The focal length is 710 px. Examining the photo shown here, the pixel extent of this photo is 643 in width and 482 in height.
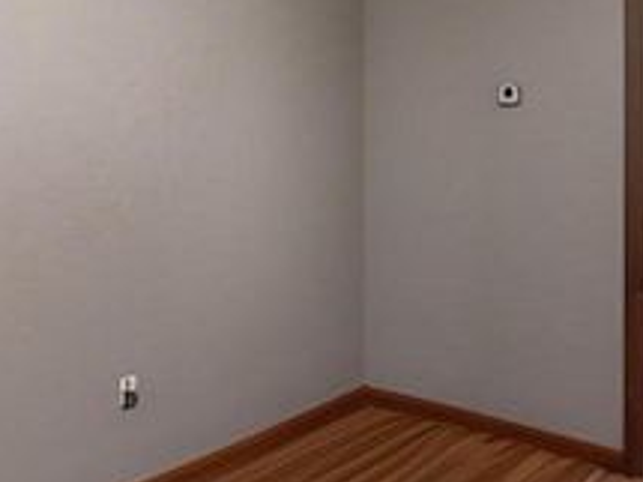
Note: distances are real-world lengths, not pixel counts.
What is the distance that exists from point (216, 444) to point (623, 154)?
6.16ft

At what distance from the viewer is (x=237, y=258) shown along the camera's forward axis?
9.96 ft

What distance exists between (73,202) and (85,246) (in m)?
0.15

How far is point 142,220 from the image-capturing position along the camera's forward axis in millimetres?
2775

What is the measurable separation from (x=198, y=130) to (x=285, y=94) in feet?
1.31

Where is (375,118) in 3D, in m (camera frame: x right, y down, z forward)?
(0.26, -0.56, 3.30)

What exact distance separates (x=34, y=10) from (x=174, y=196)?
72cm

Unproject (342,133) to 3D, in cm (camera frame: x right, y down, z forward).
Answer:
(12, -48, 329)

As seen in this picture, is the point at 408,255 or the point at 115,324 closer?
the point at 115,324

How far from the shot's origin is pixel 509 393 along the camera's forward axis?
2.90m

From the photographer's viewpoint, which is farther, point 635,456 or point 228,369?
point 228,369

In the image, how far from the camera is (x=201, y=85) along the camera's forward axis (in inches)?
112

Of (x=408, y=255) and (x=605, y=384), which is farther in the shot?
(x=408, y=255)

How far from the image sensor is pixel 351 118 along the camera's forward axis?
3303 millimetres

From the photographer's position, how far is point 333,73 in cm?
321

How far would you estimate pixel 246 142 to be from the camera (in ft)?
9.85

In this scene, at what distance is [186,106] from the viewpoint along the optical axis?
9.26 ft

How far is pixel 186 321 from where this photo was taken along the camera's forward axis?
2913mm

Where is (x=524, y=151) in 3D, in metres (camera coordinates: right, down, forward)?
(0.80, -0.35, 2.73)

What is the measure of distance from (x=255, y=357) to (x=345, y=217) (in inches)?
27.5

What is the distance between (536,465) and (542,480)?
117 millimetres
